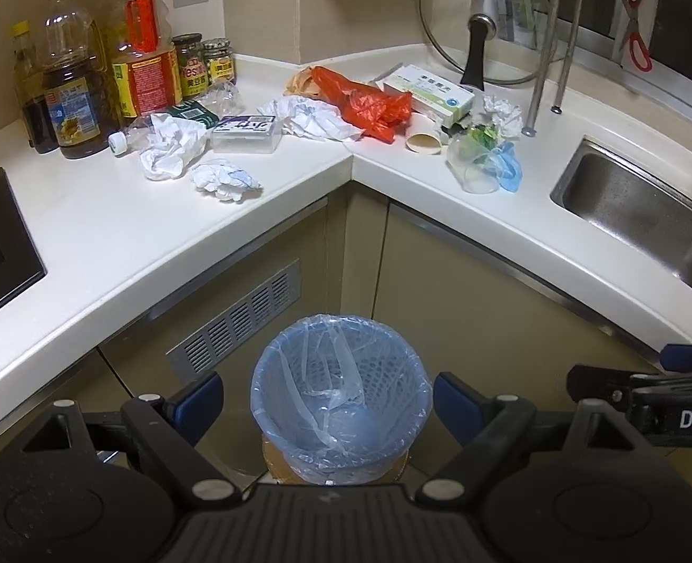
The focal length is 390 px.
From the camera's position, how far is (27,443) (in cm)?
6.0

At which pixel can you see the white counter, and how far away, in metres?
[127,242], 0.355 metres

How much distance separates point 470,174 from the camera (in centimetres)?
45.0

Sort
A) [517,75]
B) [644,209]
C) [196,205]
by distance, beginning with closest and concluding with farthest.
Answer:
[196,205], [644,209], [517,75]

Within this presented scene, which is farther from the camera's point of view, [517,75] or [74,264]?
[517,75]

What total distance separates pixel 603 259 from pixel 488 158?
19.0 centimetres

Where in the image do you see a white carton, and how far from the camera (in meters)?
(428,92), 0.518 meters

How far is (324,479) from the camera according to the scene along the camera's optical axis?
1.590 ft

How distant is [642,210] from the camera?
64.3 centimetres

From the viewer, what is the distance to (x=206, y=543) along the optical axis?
4.5 centimetres

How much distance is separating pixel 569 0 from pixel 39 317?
122.8cm

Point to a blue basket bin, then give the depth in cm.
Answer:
[340, 394], 69.5 cm

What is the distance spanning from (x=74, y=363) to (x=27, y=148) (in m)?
0.539

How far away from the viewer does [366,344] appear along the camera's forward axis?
622 mm

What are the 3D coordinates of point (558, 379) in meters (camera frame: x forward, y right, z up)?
(0.469, 0.293, -0.134)

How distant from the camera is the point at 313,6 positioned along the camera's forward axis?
1.824 ft

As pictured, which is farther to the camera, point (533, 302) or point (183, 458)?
point (533, 302)

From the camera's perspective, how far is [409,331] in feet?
2.126

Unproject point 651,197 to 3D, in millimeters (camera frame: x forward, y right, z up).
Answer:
(618, 642, 173)

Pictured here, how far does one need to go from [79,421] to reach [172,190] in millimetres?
405

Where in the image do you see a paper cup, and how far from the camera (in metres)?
(422, 140), 0.495 metres

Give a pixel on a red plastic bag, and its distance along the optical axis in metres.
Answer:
(370, 104), 0.499 metres

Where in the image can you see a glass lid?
(481, 37)
